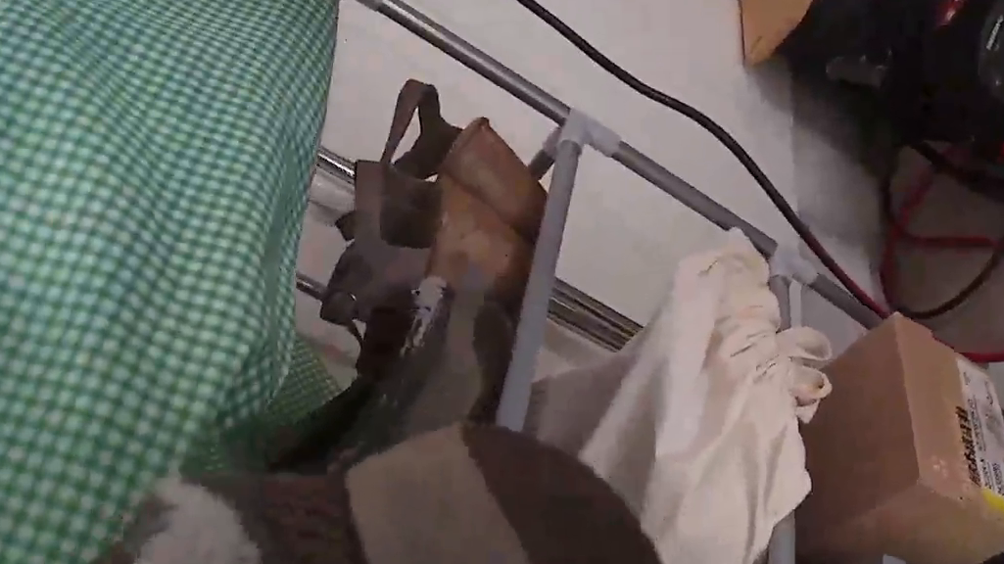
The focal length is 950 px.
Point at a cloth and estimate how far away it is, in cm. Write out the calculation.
Position in the image: (688, 418)
Edge pixels: (637, 335), (790, 513)
Size in the image = √((790 − 637)² + (513 − 335)²) = 235 px
True size ≈ 12.8 cm
Distance from the camera = focal length × true size ÷ size in the image = 950 × 12.8 ÷ 235 = 51.7 cm
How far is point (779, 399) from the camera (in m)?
0.52
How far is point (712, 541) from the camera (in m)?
0.50
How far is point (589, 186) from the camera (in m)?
1.10
